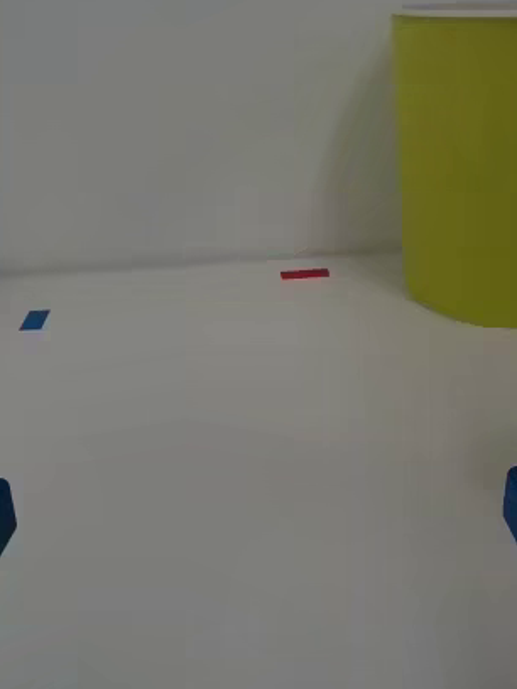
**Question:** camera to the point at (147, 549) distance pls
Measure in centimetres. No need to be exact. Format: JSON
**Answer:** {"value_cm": 34}

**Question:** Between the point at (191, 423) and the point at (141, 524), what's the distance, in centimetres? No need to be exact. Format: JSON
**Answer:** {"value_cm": 9}

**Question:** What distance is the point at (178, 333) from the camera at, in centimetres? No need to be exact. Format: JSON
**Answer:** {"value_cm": 54}

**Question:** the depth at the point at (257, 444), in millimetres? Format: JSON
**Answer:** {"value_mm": 411}

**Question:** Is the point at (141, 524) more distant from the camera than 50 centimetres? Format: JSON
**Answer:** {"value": false}

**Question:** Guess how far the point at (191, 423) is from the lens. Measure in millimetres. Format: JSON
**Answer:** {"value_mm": 434}

